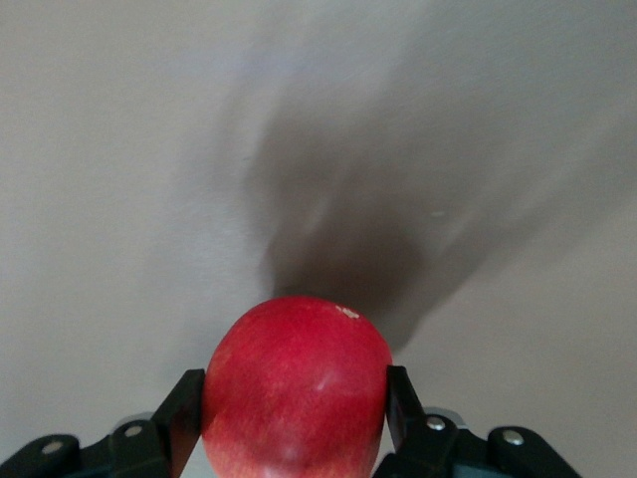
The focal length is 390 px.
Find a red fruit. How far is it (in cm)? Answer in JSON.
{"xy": [295, 387], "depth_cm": 12.1}
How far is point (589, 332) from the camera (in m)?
0.178
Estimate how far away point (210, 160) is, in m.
0.160
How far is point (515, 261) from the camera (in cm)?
16.6
